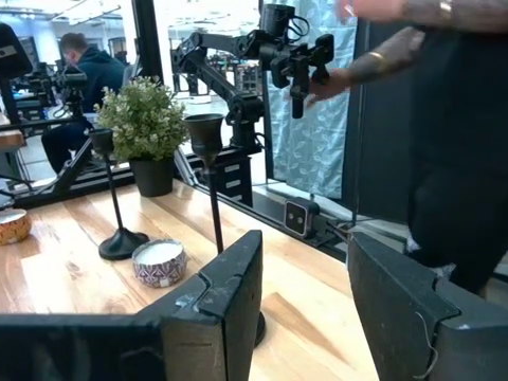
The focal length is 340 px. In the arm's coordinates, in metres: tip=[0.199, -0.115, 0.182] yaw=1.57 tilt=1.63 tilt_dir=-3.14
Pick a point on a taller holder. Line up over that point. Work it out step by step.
Taller holder: at (203, 125)
Where the gripper would land: below the image
Gap right in the image: about -0.063 m
Gap up in the image: about 0.160 m
Image right, in the arm's axes = (cos(yaw), sin(yaw)) = (cos(1.57), sin(1.57)) = (0.001, 1.000)
Image up, in the arm's axes = (-sin(yaw), cos(yaw)) = (-1.000, 0.001)
Move = gap right * image right + gap up * image up = -0.063 * (0.001, 1.000) + 0.160 * (-1.000, 0.001) = (-0.160, -0.063) m
Goal = tip + move = (0.199, -0.115) + (-0.160, -0.063) = (0.039, -0.178) m
Distance to move = sqrt((-0.160)^2 + (-0.063)^2) = 0.172 m
Already lined up (within 0.02 m)? 0.172 >= 0.02, so no
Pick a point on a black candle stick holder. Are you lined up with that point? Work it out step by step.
Black candle stick holder: at (119, 247)
Where the gripper would land: below the image
Gap right in the image: about -0.244 m
Gap up in the image: about 0.338 m
Image right, in the arm's axes = (cos(yaw), sin(yaw)) = (cos(1.57), sin(1.57)) = (0.001, 1.000)
Image up, in the arm's axes = (-sin(yaw), cos(yaw)) = (-1.000, 0.001)
Move = gap right * image right + gap up * image up = -0.244 * (0.001, 1.000) + 0.338 * (-1.000, 0.001) = (-0.338, -0.244) m
Goal = tip + move = (0.199, -0.115) + (-0.338, -0.244) = (-0.139, -0.359) m
Distance to move = sqrt((-0.338)^2 + (-0.244)^2) = 0.417 m
Lined up (within 0.02 m)? 0.417 >= 0.02, so no
